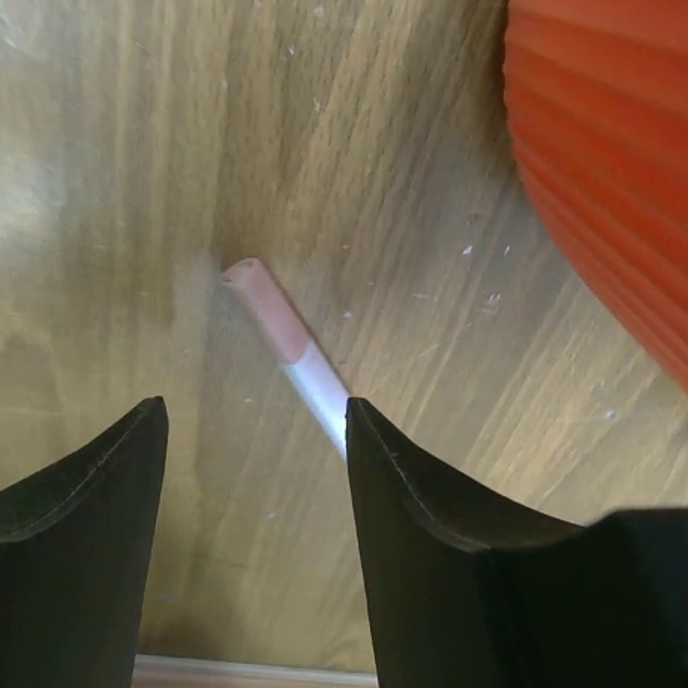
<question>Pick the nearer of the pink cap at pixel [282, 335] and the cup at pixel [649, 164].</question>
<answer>The cup</answer>
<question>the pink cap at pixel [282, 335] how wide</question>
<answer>Approx. 1 centimetre</answer>
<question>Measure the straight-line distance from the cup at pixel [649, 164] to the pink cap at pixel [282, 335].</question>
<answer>Approx. 11 centimetres</answer>
